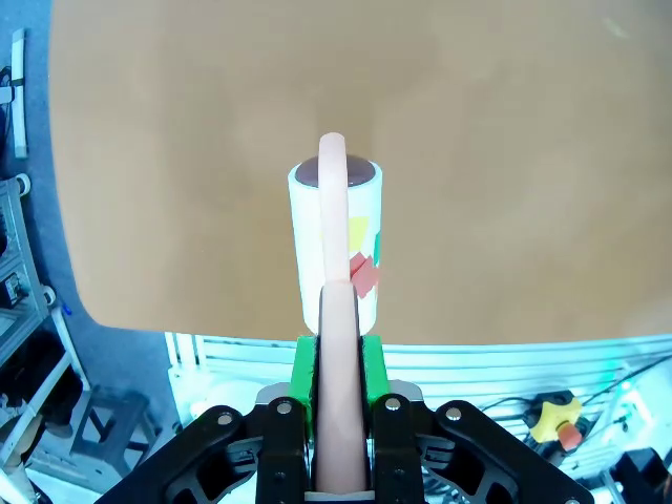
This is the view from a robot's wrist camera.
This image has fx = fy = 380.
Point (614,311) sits 40 cm from the camera.
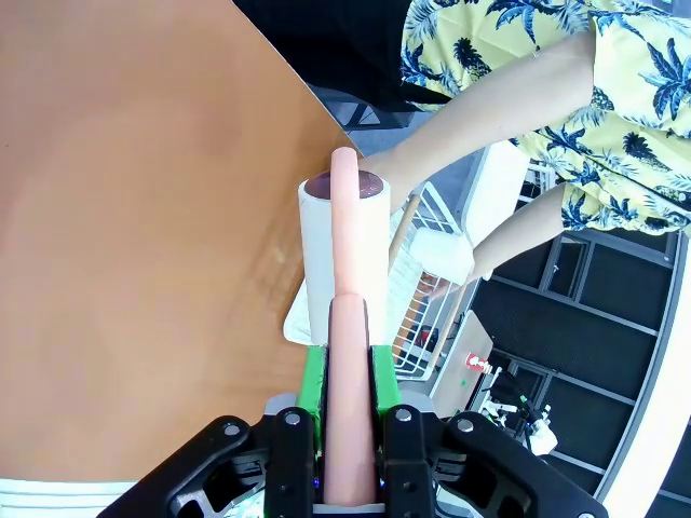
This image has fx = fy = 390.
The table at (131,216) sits 35 cm from the camera.
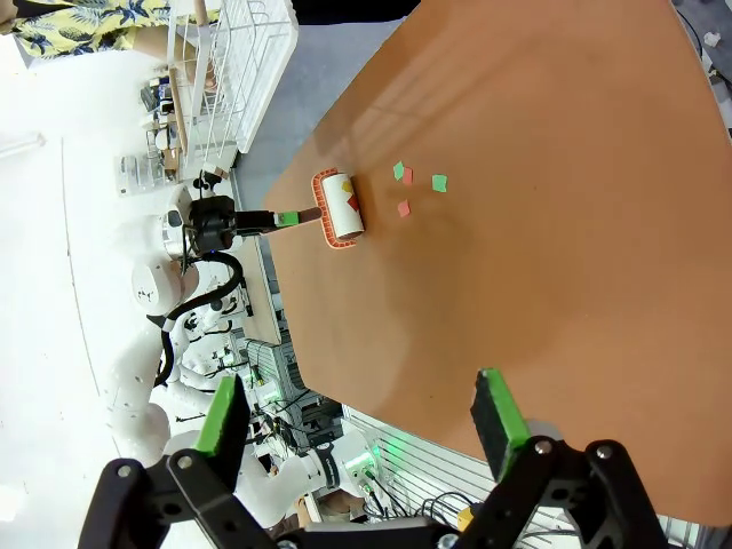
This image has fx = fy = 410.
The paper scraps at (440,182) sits 49 cm from the camera.
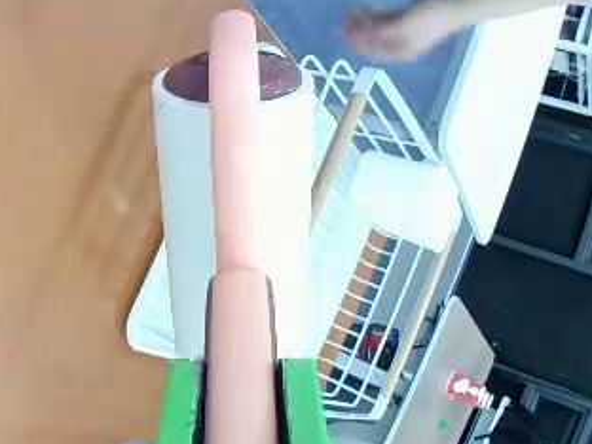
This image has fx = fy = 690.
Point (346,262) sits 97 cm from the camera.
